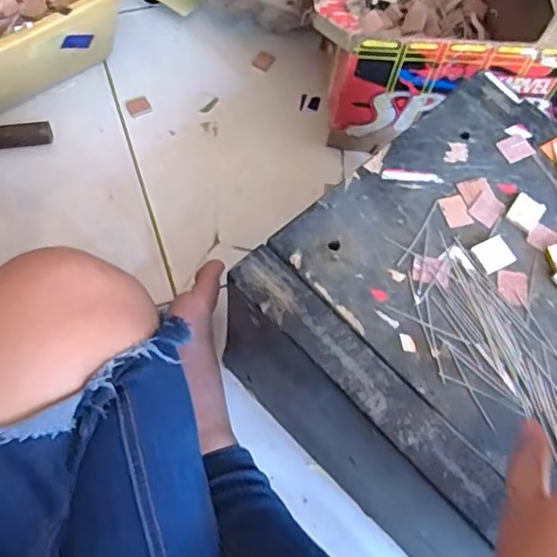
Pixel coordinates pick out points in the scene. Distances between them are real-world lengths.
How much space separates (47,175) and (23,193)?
0.106 ft

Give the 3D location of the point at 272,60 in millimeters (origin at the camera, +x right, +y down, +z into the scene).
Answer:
(-8, -272, 738)

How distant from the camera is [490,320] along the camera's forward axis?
1.279 ft

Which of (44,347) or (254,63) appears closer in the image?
(44,347)

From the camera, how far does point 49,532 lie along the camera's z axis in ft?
1.21

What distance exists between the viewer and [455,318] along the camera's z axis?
0.39 meters

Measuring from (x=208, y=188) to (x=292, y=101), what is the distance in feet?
0.52

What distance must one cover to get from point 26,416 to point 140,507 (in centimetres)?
9.1

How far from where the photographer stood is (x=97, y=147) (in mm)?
664

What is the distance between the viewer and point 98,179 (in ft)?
2.11

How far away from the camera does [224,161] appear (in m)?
0.67

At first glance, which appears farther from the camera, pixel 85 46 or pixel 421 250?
pixel 85 46

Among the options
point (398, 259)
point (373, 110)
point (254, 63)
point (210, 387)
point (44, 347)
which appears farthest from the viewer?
point (254, 63)

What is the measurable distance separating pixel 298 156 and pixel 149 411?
1.291 feet

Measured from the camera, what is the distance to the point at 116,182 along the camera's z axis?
0.64m

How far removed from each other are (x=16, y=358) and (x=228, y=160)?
37.7 centimetres

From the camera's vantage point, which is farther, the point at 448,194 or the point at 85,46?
the point at 85,46

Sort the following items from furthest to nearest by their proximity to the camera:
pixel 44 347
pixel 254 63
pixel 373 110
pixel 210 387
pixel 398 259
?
1. pixel 254 63
2. pixel 373 110
3. pixel 210 387
4. pixel 398 259
5. pixel 44 347

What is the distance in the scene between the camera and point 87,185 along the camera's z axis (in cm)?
63.8

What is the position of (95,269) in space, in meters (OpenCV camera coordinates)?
(-0.126, -0.007, 0.411)

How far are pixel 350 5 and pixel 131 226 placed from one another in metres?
0.30

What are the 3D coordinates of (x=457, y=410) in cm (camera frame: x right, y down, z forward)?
(10.6, 7.9, 36.6)

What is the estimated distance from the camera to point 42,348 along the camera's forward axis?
0.36 meters
